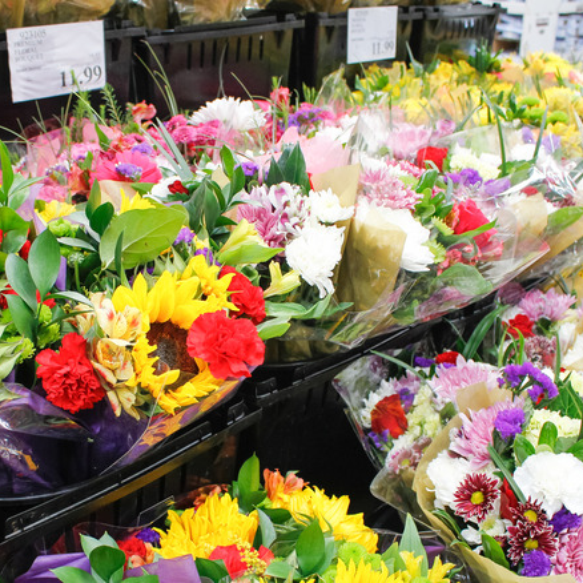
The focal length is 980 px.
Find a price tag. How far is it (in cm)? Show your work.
Location: (56, 59)
Endpoints: (8, 69), (104, 49)
Apparent size = sqrt((104 - 8)^2 + (69 - 49)^2) = 98 px
Physical size ≈ 15.7 cm
Distance = focal length * physical size / apparent size = 980 * 15.7 / 98 = 157.0 cm
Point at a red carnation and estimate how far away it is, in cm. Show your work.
Location: (69, 376)
Endpoints: (63, 337), (81, 409)
Apparent size = sqrt((81 - 63)^2 + (409 - 337)^2) = 74 px
Physical size ≈ 6.6 cm
Distance = focal length * physical size / apparent size = 980 * 6.6 / 74 = 87.4 cm
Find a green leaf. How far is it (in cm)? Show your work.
Location: (141, 234)
Endpoints: (99, 254), (185, 213)
Apparent size = sqrt((185 - 99)^2 + (254 - 213)^2) = 95 px
Physical size ≈ 9.5 cm
Distance = focal length * physical size / apparent size = 980 * 9.5 / 95 = 98.0 cm
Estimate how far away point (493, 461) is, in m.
1.035
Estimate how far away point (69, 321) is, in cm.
93.2
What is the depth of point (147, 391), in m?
0.907
